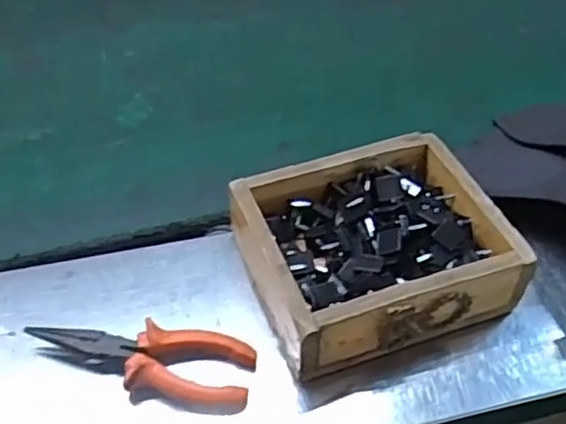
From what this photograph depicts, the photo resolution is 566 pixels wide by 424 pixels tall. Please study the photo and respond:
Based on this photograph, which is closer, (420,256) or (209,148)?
(420,256)

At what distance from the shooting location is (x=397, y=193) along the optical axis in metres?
0.517

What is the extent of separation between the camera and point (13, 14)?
2.783 feet

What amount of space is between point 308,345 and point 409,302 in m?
0.072

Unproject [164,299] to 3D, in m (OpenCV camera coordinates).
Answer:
(-0.090, 0.067, 0.491)

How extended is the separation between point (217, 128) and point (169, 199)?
0.101 metres

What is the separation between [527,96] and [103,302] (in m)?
0.478

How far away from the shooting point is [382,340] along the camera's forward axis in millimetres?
446

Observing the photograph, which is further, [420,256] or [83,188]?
[83,188]

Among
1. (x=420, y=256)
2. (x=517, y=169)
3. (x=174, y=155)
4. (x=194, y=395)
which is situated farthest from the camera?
(x=174, y=155)

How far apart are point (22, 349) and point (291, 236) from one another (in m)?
0.214

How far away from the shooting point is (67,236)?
0.573 metres

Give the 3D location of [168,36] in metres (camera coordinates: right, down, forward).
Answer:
(-0.141, -0.215, 0.790)

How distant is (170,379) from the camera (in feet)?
1.408

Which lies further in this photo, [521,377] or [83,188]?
[83,188]

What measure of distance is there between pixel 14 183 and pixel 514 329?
18.37 inches

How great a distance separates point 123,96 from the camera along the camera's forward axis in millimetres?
700

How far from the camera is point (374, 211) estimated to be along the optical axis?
1.658 feet

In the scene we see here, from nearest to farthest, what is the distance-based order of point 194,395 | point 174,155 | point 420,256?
point 194,395 < point 420,256 < point 174,155

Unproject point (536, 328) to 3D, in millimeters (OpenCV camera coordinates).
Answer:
(189, 87, 485)

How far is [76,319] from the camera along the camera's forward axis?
1.566 feet

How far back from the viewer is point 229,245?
1.747ft

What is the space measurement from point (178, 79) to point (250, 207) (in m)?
0.294
